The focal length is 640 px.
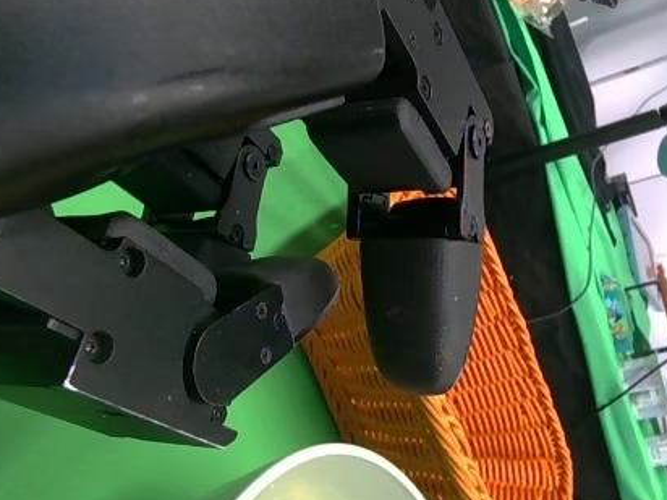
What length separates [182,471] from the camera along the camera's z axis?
0.898 ft

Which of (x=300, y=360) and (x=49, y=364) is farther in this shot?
(x=300, y=360)

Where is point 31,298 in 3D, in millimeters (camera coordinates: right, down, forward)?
(-34, 5, 75)

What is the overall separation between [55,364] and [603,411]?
0.961 meters

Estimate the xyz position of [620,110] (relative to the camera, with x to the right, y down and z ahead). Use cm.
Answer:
(87.2, -42.3, 183.8)

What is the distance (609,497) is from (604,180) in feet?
2.005

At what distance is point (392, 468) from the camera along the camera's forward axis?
0.235 m

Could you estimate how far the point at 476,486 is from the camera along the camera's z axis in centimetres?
32.6

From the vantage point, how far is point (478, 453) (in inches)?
19.35

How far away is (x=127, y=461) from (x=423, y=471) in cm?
16.7

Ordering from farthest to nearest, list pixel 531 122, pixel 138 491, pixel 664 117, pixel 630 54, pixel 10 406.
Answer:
pixel 630 54, pixel 531 122, pixel 664 117, pixel 138 491, pixel 10 406

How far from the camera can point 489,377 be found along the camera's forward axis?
483 millimetres

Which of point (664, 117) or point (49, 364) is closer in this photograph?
point (49, 364)

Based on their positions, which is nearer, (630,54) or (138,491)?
(138,491)

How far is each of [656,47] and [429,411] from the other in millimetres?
1773

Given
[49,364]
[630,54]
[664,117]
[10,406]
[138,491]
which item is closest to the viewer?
[49,364]

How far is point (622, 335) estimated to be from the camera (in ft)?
3.142

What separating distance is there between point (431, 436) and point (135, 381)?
259mm

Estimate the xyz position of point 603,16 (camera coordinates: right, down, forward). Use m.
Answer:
(0.655, -0.569, 1.475)

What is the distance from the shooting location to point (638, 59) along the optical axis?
1.741 meters

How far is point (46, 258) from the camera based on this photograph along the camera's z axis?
0.077 metres

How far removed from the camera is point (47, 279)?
0.253 ft

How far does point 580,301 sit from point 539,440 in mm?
433
